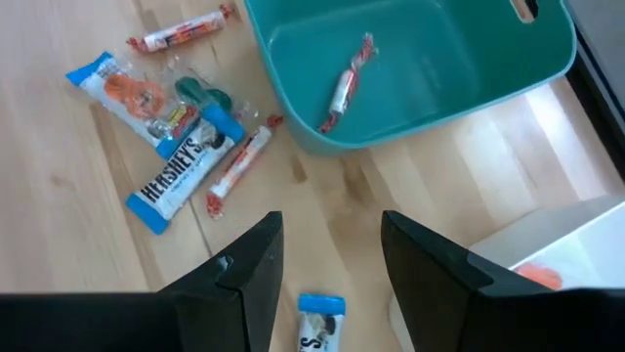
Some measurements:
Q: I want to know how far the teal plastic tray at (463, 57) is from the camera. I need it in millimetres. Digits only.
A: 281
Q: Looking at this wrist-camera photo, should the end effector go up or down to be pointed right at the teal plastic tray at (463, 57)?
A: up
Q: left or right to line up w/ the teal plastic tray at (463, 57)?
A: right
